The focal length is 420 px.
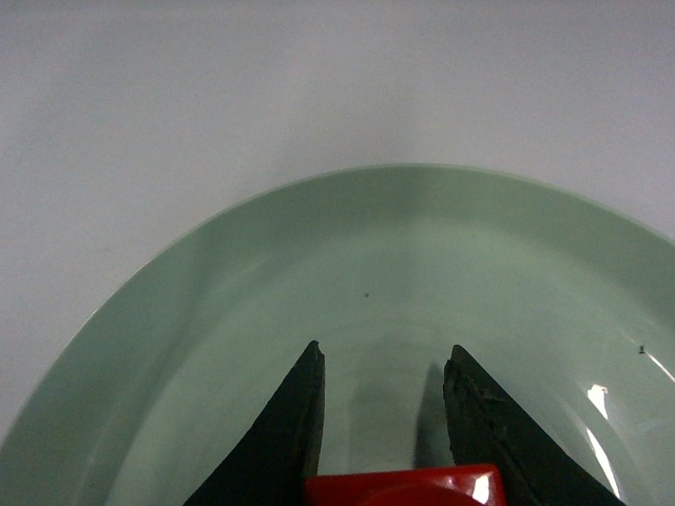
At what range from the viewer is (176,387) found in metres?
0.12

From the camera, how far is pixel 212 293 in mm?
134

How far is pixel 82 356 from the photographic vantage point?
0.12 m

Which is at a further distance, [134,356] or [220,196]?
[220,196]

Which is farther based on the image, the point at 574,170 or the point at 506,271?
the point at 574,170

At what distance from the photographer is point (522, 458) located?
67 mm

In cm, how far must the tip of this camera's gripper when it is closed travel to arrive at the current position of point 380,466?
2.9

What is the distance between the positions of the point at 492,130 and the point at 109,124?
0.17m

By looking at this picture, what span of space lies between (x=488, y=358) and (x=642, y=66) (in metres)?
0.15

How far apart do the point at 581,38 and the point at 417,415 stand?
0.19 metres

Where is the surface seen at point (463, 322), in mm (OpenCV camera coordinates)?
(35, 17, 123)

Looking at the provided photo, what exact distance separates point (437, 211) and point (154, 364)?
99 mm

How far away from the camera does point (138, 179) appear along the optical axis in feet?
0.59

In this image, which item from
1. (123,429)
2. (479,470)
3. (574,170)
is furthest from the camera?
(574,170)

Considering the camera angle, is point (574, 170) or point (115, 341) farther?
point (574, 170)

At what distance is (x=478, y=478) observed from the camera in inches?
2.66

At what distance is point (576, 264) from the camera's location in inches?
4.89

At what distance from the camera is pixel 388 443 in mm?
109

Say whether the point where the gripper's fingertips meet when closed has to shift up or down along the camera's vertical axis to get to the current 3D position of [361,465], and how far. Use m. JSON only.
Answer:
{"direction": "down", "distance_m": 0.028}

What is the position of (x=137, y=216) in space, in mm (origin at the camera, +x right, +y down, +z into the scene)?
(-82, -18, 167)

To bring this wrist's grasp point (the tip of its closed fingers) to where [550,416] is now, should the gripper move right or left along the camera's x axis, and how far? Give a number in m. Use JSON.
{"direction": "right", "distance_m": 0.043}

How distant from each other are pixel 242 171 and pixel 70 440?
0.11m

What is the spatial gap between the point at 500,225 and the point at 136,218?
0.14m

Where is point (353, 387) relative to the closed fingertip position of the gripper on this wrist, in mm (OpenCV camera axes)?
(-6, 12, 16)

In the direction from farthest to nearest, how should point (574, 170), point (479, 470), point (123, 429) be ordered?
point (574, 170) > point (123, 429) > point (479, 470)

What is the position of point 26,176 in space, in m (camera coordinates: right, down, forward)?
(-0.143, -0.039, 0.190)

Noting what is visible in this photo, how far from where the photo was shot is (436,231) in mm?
138
